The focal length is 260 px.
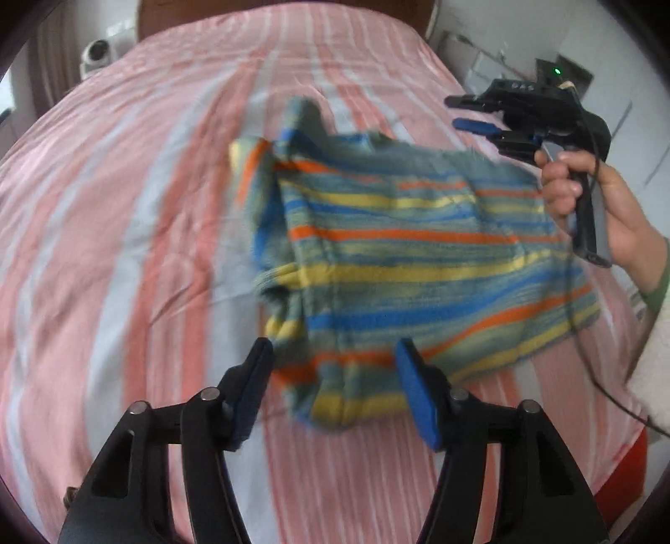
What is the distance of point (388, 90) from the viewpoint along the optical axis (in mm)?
411

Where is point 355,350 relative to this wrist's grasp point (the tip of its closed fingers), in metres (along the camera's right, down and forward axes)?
(0.012, 0.001, -0.006)

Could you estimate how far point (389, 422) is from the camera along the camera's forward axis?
0.372ft

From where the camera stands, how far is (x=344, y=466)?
0.324 ft

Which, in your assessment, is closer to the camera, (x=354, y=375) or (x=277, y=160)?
(x=354, y=375)

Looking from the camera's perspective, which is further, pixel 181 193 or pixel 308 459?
pixel 181 193

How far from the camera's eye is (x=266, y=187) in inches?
6.25

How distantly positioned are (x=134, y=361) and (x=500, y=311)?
227 mm

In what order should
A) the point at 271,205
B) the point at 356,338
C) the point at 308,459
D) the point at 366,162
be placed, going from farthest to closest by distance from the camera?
the point at 366,162
the point at 271,205
the point at 356,338
the point at 308,459

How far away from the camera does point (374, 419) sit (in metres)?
0.112

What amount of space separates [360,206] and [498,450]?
0.631 ft

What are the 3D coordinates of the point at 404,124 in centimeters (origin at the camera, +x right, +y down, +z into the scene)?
(10.3, -21.8, 31.2)

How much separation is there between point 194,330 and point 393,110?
0.401 metres

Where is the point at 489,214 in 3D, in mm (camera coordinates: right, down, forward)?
(162, -65, 225)

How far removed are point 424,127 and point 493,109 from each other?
0.167m

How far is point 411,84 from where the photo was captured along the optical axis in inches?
19.41

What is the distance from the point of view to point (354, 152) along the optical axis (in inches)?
8.97

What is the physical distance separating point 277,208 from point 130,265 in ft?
0.343

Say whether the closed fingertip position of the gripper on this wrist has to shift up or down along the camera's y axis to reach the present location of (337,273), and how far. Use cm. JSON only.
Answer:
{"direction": "up", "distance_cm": 3.7}

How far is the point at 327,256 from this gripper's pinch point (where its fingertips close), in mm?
48

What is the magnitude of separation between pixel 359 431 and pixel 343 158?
211 mm

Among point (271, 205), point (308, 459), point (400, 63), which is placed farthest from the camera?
point (400, 63)

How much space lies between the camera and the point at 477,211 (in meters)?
0.213

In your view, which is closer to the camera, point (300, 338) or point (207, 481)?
point (207, 481)

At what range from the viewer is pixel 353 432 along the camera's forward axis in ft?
0.353

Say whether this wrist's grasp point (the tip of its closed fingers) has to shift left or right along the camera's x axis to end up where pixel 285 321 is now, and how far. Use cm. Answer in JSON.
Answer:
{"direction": "left", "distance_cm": 2.3}

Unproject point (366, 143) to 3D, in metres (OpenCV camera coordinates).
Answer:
(0.037, -0.144, 0.249)
